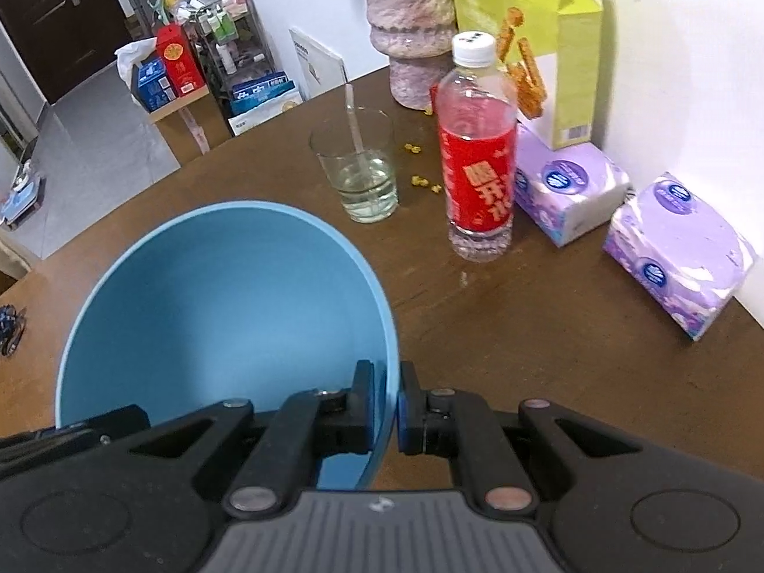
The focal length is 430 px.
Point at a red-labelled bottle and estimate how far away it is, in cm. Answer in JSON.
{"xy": [477, 102], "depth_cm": 29.1}
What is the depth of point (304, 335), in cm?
18.8
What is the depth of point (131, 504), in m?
0.05
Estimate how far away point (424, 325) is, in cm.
40.2
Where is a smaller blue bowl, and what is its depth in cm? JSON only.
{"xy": [250, 300], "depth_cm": 19.2}
